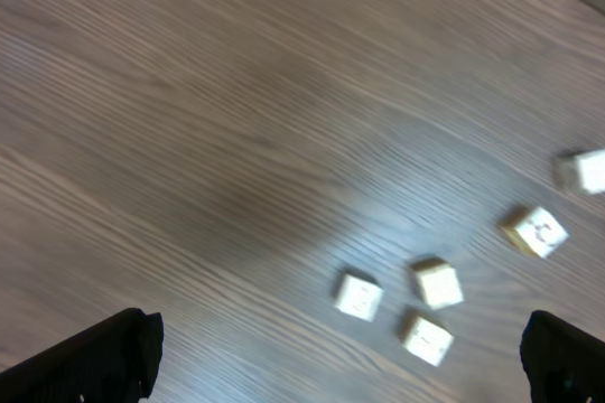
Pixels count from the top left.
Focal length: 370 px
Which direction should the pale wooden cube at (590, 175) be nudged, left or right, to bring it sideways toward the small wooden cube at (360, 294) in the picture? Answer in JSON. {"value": "left"}
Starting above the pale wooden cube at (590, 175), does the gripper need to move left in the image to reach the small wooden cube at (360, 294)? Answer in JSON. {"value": "yes"}
